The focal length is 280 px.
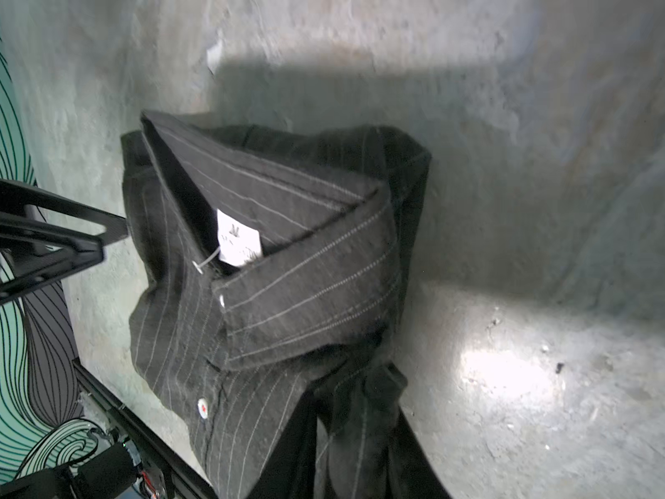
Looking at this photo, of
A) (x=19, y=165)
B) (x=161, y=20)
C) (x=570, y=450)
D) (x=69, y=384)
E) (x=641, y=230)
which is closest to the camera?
(x=641, y=230)

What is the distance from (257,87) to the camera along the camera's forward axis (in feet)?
0.571

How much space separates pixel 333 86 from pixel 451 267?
4.05 inches

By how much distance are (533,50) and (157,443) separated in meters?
0.544

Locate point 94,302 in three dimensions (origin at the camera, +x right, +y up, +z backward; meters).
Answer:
(-0.373, -0.078, -0.456)

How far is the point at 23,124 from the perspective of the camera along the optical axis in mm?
502

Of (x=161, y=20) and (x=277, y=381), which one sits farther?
(x=161, y=20)

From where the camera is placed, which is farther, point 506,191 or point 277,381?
point 277,381

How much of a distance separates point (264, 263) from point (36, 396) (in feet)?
2.557

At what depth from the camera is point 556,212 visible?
100 millimetres

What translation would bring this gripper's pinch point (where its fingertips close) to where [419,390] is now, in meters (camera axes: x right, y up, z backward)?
(0.043, -0.021, -0.053)

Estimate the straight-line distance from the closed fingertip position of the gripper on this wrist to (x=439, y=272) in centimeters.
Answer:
7.1

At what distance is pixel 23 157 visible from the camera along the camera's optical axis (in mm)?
551

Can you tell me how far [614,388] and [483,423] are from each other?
0.177ft

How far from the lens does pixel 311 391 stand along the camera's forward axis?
9.2cm

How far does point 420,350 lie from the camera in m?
0.142

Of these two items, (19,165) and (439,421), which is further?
(19,165)

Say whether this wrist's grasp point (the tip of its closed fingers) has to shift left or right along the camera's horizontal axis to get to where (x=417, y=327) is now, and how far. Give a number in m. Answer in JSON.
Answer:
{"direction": "right", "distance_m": 0.041}

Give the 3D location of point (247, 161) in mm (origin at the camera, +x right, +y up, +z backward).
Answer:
(-34, 33, -114)

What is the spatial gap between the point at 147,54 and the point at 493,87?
0.892 feet

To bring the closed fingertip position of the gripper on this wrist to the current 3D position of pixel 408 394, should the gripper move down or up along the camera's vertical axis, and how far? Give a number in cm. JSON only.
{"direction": "down", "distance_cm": 2.5}

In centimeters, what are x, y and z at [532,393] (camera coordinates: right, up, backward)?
(8.5, -5.7, -11.6)

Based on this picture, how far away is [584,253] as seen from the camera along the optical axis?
9.8 cm

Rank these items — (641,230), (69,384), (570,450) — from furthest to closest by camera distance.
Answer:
1. (69,384)
2. (570,450)
3. (641,230)

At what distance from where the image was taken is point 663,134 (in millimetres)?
82

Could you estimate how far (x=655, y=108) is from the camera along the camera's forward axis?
0.082m

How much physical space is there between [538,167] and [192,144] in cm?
15.0
